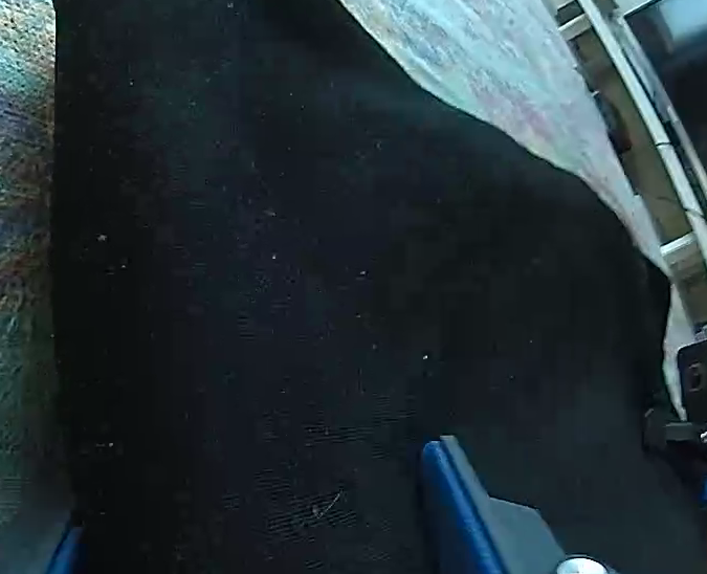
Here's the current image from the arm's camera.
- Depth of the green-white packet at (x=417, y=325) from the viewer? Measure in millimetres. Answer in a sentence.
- I don't see any green-white packet in this image.
